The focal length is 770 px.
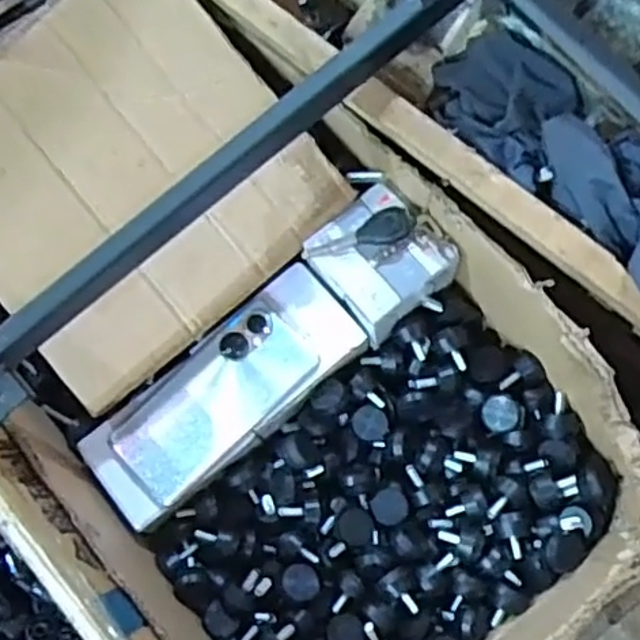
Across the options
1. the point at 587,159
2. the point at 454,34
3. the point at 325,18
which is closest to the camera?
the point at 587,159

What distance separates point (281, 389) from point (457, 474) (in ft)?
0.486

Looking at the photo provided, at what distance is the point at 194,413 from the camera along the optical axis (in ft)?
1.889

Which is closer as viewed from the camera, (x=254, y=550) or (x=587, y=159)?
(x=587, y=159)

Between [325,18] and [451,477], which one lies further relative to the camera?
[325,18]

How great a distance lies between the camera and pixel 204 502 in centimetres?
58.2

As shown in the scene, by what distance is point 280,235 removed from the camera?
575mm

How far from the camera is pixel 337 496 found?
58.8 cm

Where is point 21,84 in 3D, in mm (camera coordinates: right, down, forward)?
(-222, -174, 587)

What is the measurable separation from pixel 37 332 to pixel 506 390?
13.19 inches

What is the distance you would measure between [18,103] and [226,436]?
0.293 metres

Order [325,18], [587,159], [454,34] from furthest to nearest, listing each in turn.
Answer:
[325,18] → [454,34] → [587,159]

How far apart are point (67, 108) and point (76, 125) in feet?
0.048

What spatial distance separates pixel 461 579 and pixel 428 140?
0.308 metres

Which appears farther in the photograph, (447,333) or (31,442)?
(447,333)

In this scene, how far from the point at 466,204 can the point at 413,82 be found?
110 millimetres

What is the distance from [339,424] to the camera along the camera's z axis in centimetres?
59.7

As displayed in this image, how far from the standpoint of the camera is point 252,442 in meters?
0.580

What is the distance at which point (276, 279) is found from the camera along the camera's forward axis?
23.58 inches

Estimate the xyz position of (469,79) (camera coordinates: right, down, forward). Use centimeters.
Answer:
(10.2, -16.3, 54.6)

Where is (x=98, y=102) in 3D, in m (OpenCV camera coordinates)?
(-0.165, -0.161, 0.587)

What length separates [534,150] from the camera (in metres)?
0.518

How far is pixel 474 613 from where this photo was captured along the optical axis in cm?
54.5
